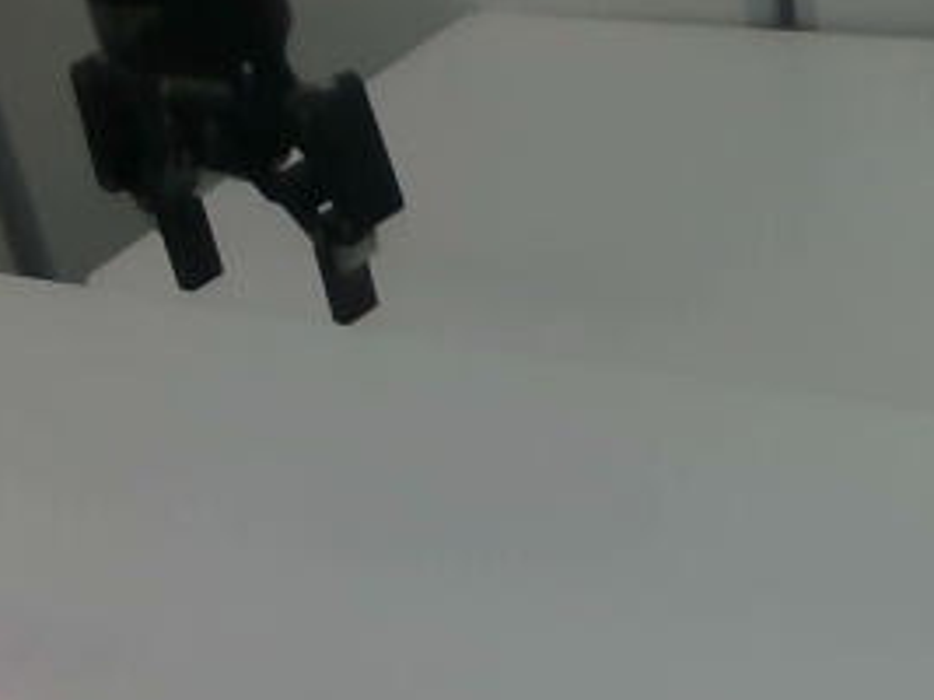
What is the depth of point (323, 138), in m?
0.81
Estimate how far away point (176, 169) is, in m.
0.88
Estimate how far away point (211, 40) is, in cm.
80.4
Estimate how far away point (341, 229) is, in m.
0.83
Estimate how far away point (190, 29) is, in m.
0.80
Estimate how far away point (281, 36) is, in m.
0.83
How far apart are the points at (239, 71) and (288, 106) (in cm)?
2.3
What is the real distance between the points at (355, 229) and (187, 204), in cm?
11.7
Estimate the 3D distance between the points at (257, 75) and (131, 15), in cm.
5.1
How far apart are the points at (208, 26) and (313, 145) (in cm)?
5.8
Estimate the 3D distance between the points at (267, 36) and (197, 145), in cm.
6.4
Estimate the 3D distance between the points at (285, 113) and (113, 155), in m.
0.11
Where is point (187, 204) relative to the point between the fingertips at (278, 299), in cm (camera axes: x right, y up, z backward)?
-4.0, 4.1, -0.6
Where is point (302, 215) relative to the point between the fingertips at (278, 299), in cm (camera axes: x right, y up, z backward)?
2.2, 2.8, 5.8
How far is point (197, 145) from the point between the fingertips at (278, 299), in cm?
7.6
